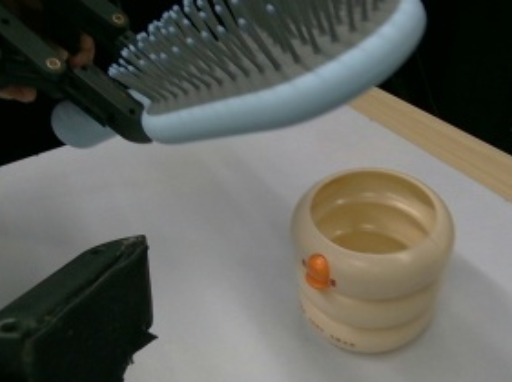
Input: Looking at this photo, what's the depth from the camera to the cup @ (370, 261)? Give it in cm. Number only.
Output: 21.9
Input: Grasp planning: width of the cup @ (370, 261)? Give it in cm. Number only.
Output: 9.3
